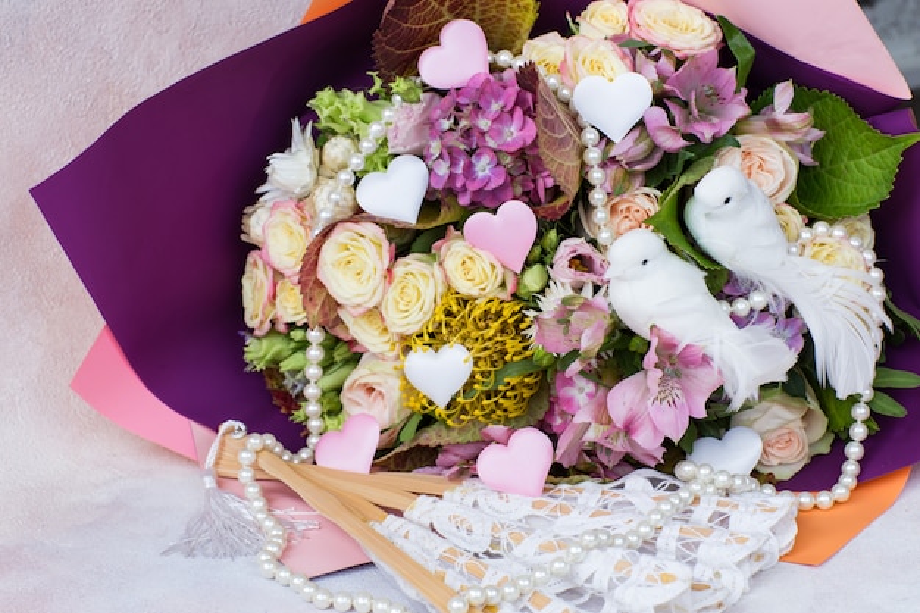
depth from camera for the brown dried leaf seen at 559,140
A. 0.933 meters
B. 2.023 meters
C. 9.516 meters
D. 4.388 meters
A. 0.933 meters
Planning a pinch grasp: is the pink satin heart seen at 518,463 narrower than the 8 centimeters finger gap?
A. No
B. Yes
B. Yes
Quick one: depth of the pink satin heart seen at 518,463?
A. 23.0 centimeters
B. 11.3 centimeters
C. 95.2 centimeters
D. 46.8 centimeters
C. 95.2 centimeters
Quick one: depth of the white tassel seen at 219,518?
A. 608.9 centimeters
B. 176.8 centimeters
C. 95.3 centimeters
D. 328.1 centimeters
C. 95.3 centimeters
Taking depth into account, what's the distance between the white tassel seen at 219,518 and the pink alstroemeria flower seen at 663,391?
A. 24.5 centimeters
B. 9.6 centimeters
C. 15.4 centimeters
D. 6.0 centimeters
A. 24.5 centimeters
